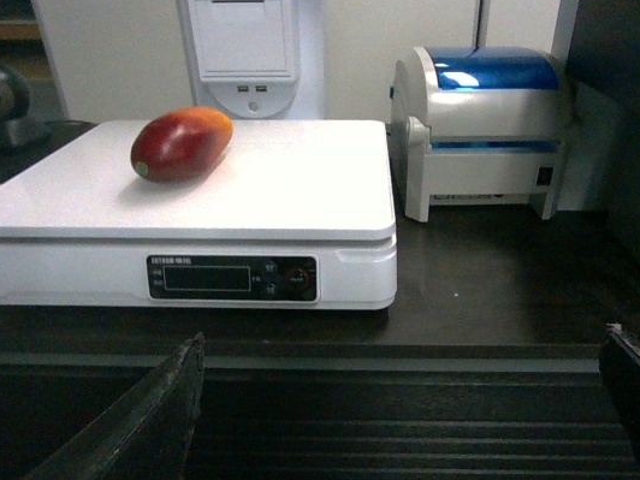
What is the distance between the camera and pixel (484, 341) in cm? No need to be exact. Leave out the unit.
37

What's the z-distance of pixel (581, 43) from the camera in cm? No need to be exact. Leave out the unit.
46

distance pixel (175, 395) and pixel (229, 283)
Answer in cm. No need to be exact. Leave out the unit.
29

